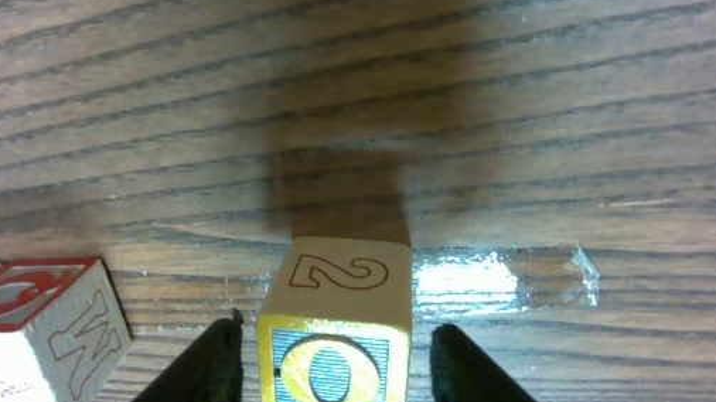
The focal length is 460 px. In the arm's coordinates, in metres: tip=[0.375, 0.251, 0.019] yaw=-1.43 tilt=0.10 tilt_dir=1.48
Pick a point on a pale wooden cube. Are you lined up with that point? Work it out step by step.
Pale wooden cube: pixel (334, 314)
Going straight down, the gripper lands at: (347, 346)
Gap right in the image ~ -0.003 m
Gap up in the image ~ 0.010 m
Image right, in the arm's axes = (cos(yaw), sin(yaw)) = (cos(-1.43), sin(-1.43)) = (0.140, -0.990)
Image up, in the arm's axes = (-sin(yaw), cos(yaw)) = (0.990, 0.140)
Move = gap right * image right + gap up * image up = -0.003 * (0.140, -0.990) + 0.010 * (0.990, 0.140) = (0.009, 0.004) m
Target = tip + move = (0.375, 0.251) + (0.009, 0.004) = (0.384, 0.255) m
Length of the move = sqrt(0.009**2 + 0.004**2) = 0.010 m
Lined up (within 0.02 m)? 0.010 < 0.02, so yes
